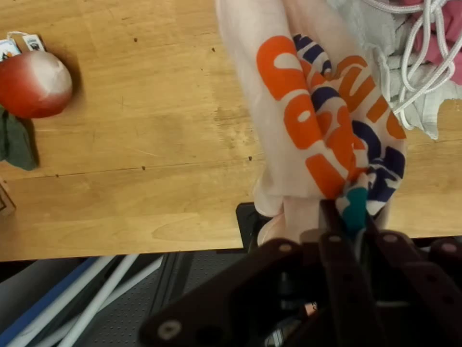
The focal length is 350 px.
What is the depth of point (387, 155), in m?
0.177
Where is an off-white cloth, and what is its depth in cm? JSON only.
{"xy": [429, 108], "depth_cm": 39.4}
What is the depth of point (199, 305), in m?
0.092
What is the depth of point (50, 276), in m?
1.252
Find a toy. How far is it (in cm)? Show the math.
Position in the image: (32, 86)
Endpoints: (26, 51), (33, 118)
Apparent span = √((33 - 26)² + (118 - 51)²) = 67 px
Physical span ≈ 7.3 cm
Depth = focal length × physical span / apparent span = 350 × 7.3 / 67 = 38.1 cm
